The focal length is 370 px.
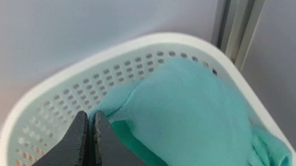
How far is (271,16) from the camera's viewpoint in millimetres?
414

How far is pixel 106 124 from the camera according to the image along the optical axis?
0.419ft

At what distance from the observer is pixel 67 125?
42.4 centimetres

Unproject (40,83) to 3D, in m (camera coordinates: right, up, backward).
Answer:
(-0.119, 0.000, -0.394)

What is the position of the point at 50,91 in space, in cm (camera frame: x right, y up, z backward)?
(-10.0, -0.9, -36.6)

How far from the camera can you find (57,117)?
400mm

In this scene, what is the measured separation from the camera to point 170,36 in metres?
0.383

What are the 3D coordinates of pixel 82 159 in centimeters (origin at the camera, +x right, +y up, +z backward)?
(-1.8, -2.0, -9.6)

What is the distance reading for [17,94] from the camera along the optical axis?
396mm

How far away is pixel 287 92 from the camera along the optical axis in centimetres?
44.3

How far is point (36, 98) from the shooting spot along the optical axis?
358 mm

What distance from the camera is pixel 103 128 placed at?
0.122m
